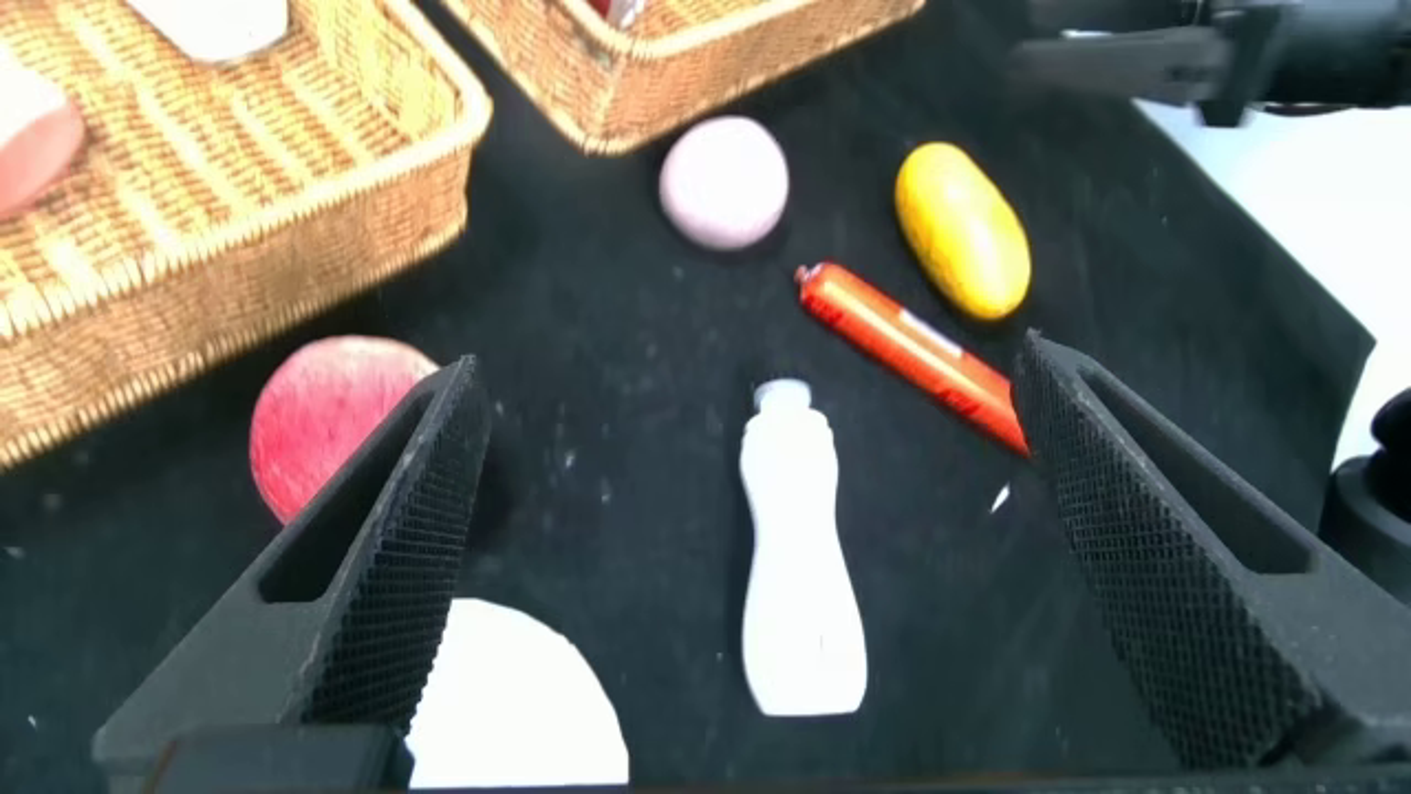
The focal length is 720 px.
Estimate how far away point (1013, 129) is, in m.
0.55
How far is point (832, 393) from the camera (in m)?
0.36
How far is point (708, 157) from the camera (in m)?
0.35
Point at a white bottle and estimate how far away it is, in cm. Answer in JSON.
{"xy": [805, 651], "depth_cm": 26.3}
